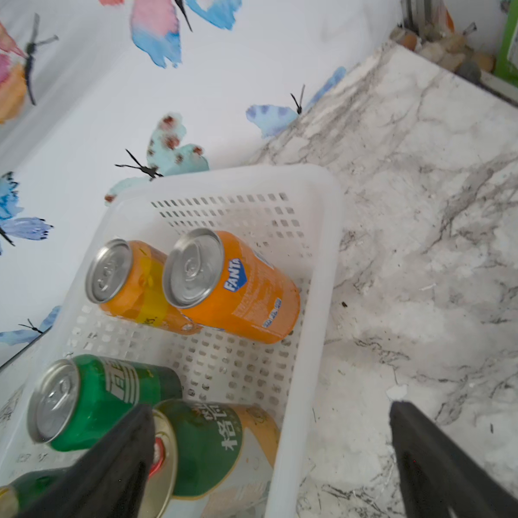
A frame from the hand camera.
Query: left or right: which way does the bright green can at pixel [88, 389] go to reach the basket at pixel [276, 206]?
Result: right
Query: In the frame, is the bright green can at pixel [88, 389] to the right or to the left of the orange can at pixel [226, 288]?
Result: left
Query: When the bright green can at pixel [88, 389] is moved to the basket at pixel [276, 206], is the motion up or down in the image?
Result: up
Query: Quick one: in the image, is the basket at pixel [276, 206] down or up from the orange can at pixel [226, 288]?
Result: up
